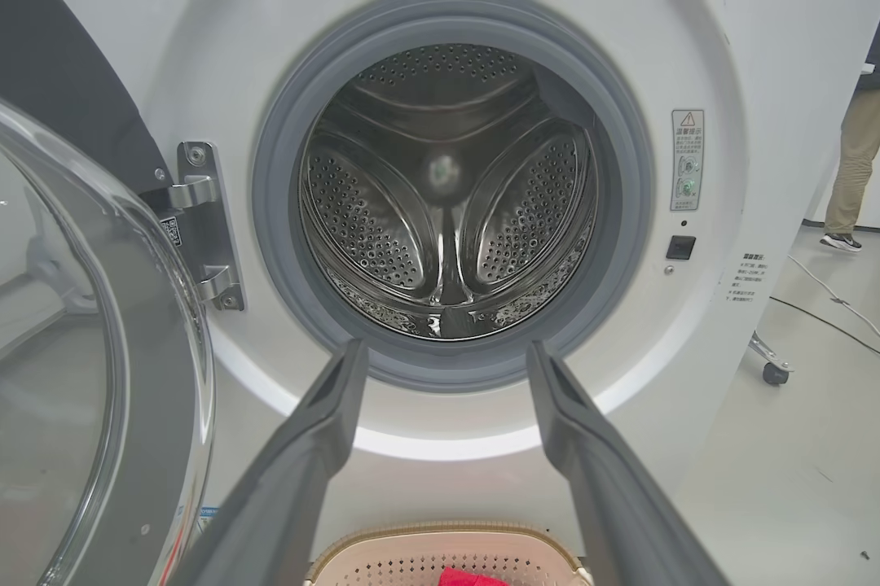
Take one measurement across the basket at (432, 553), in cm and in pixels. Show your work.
True size ≈ 22.8 cm
Edge pixels: (323, 553), (570, 553)
Size in pixels = 570 - 323 = 247 px
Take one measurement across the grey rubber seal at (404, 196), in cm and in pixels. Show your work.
True size ≈ 28.6 cm
Edge pixels: (251, 196), (652, 196)
Size in pixels = 652 - 251 = 401 px
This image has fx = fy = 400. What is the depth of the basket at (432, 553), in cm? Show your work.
Distance from the camera = focal length * true size / size in pixels = 400 * 22.8 / 247 = 36.9 cm
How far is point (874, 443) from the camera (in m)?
0.710
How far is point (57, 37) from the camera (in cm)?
15.6
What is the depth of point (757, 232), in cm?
28.6
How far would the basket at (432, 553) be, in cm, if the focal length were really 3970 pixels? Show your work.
Distance from the camera = focal length * true size / size in pixels = 3970 * 22.8 / 247 = 366.5 cm
